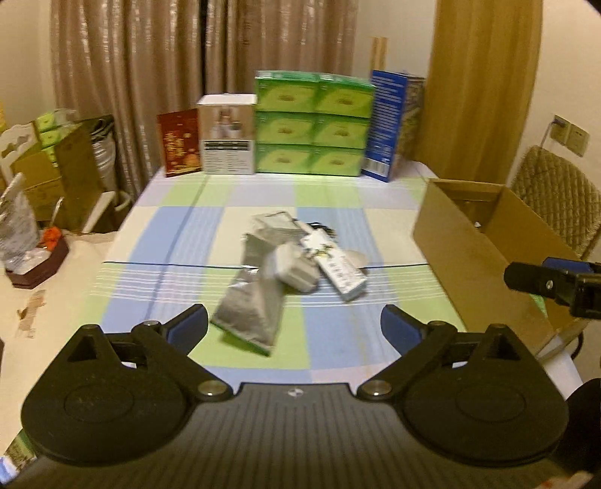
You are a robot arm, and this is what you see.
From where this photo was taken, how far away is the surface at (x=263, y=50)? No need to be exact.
124 cm
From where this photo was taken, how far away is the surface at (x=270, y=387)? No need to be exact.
6 cm
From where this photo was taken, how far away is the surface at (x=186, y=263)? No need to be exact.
43 cm
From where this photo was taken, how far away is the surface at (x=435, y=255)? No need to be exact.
44 cm
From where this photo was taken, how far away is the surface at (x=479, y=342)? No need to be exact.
7 cm
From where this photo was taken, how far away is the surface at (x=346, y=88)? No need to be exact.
55 cm
